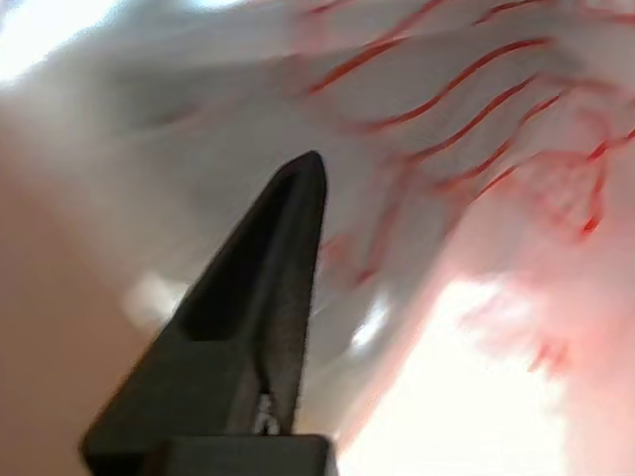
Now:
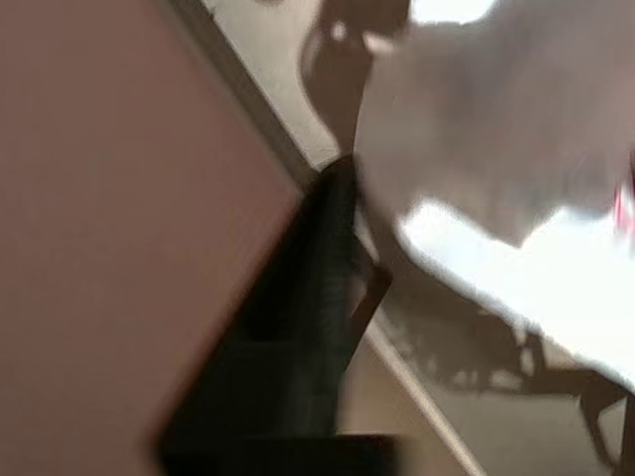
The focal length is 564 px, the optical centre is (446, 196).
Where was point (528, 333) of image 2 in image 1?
hidden
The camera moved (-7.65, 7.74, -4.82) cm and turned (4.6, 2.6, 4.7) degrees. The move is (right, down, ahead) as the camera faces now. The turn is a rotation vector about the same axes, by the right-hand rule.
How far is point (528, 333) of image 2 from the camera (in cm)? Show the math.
In image 1: hidden, so can't triangulate
Depth by eye ≈ 67.0 cm
